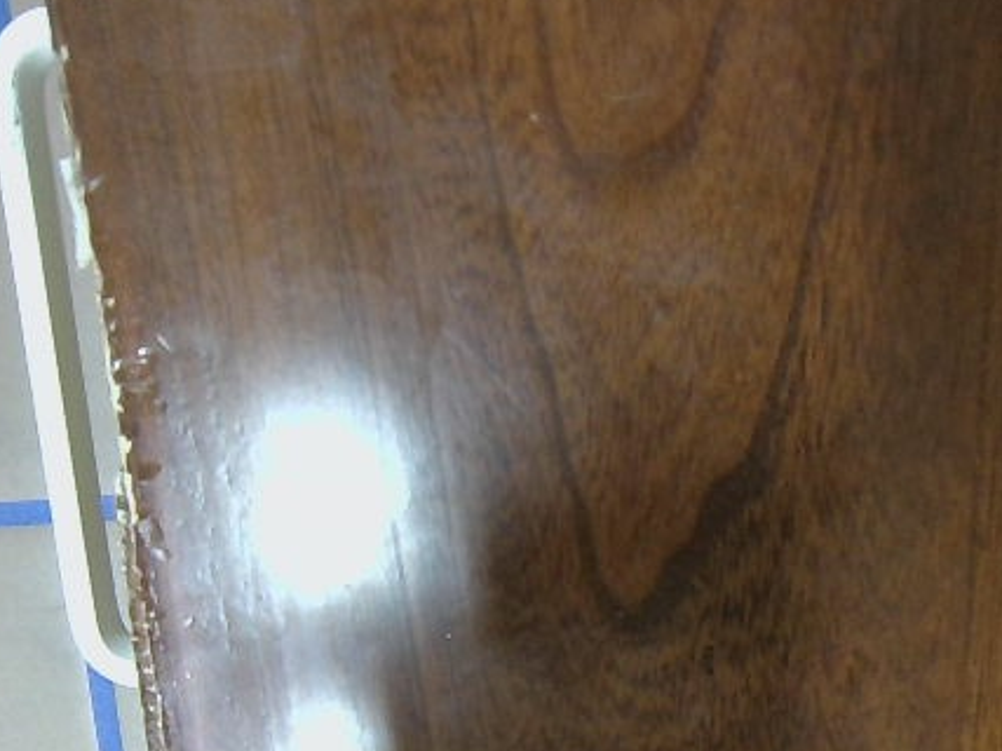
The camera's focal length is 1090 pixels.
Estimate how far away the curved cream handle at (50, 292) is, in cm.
26.5
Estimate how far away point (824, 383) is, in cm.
21.6
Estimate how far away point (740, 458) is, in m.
0.219
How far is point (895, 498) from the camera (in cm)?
22.1
